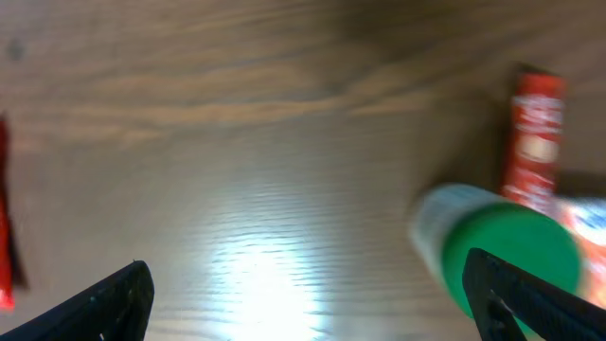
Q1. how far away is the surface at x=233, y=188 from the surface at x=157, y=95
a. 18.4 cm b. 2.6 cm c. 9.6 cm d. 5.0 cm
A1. c

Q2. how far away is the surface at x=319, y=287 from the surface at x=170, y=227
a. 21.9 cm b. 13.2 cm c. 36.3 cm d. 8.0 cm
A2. b

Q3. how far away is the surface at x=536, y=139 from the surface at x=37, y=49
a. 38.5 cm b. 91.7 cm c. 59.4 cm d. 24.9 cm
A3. a

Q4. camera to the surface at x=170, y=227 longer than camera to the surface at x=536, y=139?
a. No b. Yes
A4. b

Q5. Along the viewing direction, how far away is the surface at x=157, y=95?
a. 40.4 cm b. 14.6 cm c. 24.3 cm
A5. c

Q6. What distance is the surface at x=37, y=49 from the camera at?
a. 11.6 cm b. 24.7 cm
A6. b

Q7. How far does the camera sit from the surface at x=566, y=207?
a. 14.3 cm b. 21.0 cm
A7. b

